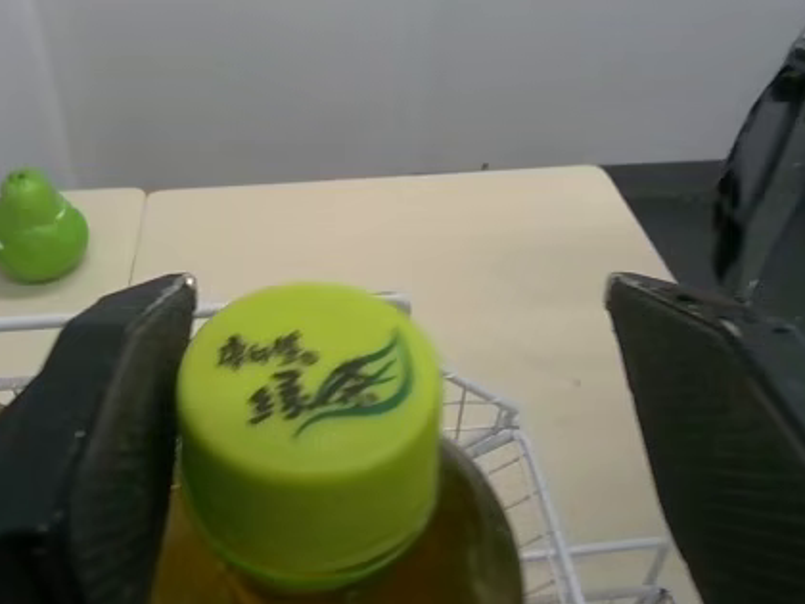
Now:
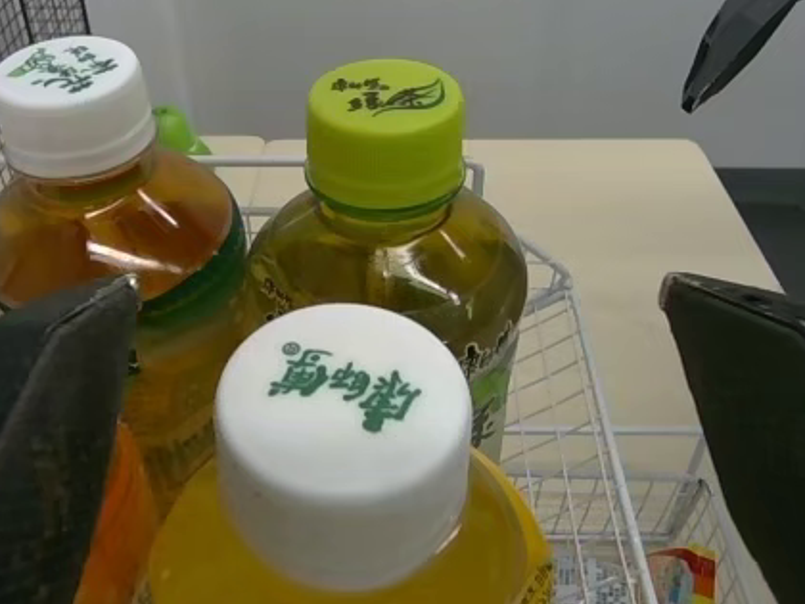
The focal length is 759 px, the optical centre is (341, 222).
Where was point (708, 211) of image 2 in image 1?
[624, 246]
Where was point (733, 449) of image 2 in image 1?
on the gripper
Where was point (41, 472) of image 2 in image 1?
on the gripper
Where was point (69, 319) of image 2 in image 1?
on the gripper
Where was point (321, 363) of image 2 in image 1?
moved
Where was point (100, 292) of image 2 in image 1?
on the gripper
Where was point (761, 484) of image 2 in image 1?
on the gripper
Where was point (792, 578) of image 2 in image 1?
on the gripper
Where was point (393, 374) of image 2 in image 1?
moved
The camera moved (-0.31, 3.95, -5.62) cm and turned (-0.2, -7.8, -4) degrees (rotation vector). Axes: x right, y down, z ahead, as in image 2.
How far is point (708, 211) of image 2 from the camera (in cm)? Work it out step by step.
Same point in image 1: (624, 246)
Lens distortion: small
With the camera's turn undone = (624, 246) rotated by (0.2, 7.8, 4) degrees = (746, 269)
Parallax in y = 269 - 211 = 58 px
Pixels from centre = 269 - 222 = 47 px
Depth = (focal length × move down - pixels from centre × move ahead) / parallax = (759 × 3.95 - 47 × (-5.62)) / 58 = (2998.05 - (-264.14)) / 58 = 3262.19 / 58 = 56.2 cm
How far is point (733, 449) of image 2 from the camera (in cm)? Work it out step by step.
Same point in image 1: it moves with the camera, so can't triangulate
Depth ≈ 8.4 cm
